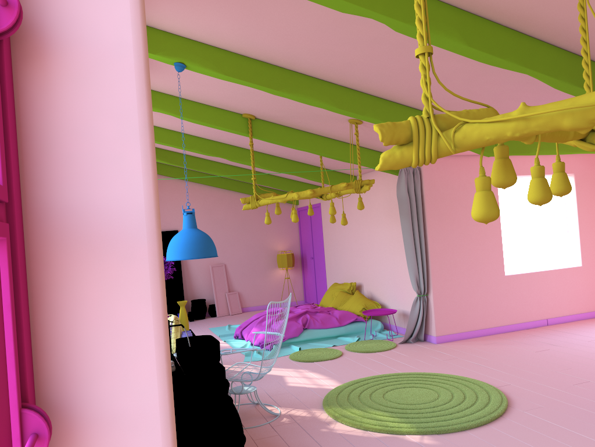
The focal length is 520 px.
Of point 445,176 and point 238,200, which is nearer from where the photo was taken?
point 445,176

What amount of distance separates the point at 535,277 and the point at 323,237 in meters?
4.89

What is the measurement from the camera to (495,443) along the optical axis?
4.29m

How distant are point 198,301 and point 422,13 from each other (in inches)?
437

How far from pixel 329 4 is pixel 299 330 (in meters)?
6.12

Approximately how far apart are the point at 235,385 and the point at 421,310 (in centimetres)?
321

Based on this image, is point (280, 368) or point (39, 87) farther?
point (280, 368)

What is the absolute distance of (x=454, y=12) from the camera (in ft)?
12.7

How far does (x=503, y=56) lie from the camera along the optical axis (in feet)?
13.2

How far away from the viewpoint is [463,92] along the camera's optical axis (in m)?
5.40

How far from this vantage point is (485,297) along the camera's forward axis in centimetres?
836

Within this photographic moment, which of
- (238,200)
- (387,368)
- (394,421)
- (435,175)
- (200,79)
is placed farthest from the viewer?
(238,200)

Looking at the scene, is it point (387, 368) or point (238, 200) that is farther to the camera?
point (238, 200)

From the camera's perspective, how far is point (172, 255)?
5046 millimetres

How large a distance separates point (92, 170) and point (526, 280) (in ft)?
29.3

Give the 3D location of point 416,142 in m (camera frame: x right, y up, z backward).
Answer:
(0.45, 0.33, -1.97)

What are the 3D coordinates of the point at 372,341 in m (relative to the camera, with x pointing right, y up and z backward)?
(1.23, -1.83, -8.42)

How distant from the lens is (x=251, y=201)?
745 cm

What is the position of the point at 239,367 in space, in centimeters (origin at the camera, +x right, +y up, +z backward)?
(-84, -201, -750)

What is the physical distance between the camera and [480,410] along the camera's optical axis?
494cm

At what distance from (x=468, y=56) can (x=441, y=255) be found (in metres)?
4.52

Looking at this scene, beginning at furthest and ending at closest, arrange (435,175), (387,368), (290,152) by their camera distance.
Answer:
(290,152), (435,175), (387,368)

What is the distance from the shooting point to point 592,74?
4.31 meters
